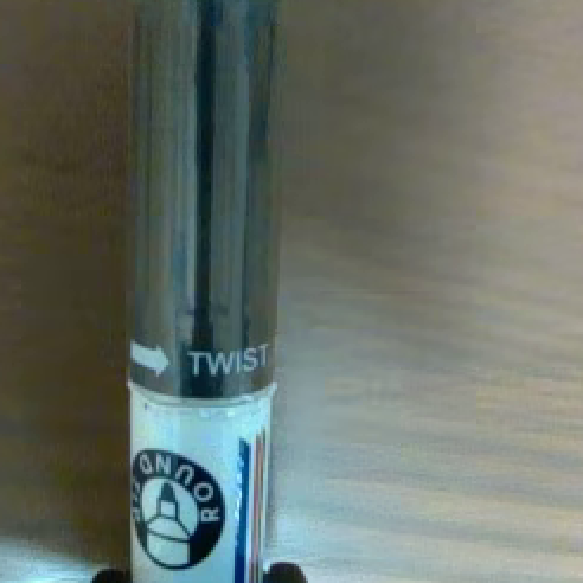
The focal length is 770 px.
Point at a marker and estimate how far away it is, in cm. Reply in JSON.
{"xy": [207, 5], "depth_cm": 6.6}
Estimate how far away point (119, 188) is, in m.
0.087
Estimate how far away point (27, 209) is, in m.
0.086
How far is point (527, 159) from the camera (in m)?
0.094
